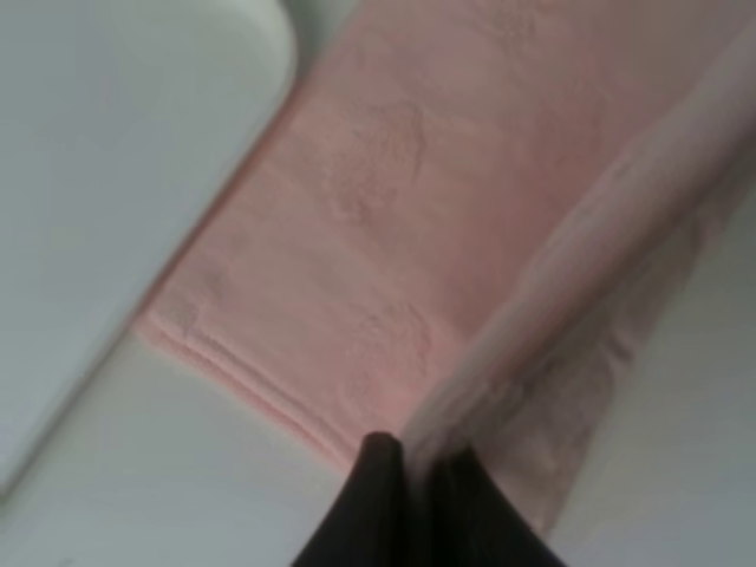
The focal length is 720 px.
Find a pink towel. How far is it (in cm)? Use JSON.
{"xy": [453, 129], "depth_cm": 23.0}
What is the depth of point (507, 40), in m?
0.234
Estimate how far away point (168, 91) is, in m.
0.237
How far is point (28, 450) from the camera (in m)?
0.213
